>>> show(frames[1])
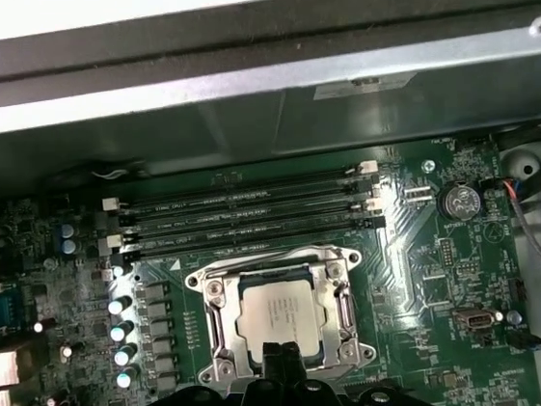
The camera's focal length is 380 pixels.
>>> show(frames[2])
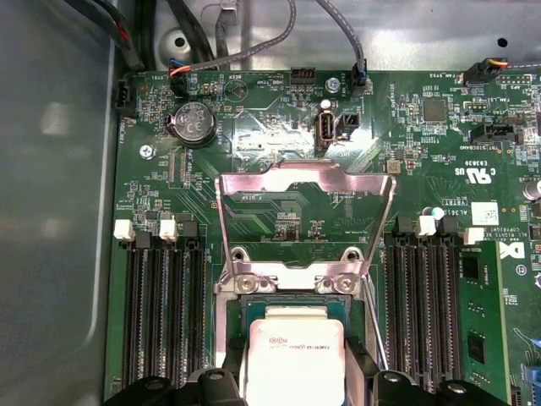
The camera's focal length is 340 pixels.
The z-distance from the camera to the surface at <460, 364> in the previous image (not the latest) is 22.4 centimetres.
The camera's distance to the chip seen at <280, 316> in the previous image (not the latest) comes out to 21.4 centimetres.
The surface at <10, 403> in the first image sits 18.9 centimetres from the camera.
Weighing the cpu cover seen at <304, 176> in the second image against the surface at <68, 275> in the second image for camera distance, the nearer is the cpu cover seen at <304, 176> in the second image.
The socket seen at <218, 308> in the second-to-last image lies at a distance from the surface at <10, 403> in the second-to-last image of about 11.6 centimetres.
